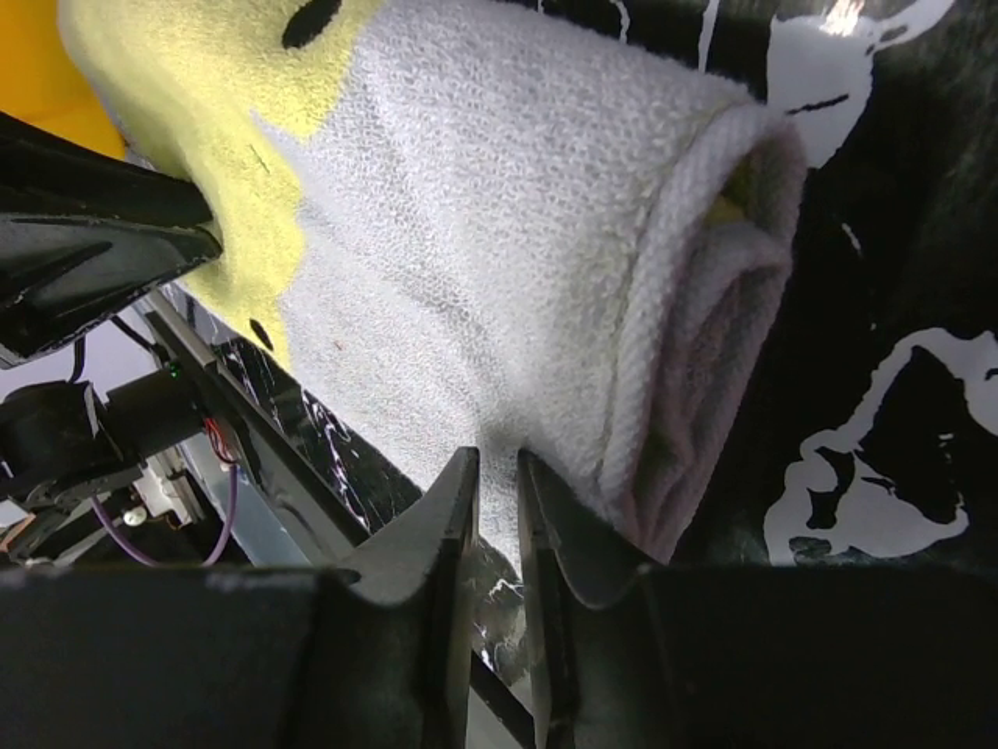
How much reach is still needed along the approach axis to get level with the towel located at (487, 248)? 0.2 inches.
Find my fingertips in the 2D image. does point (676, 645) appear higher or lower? Lower.
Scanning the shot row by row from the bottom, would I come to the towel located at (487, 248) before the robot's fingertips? No.
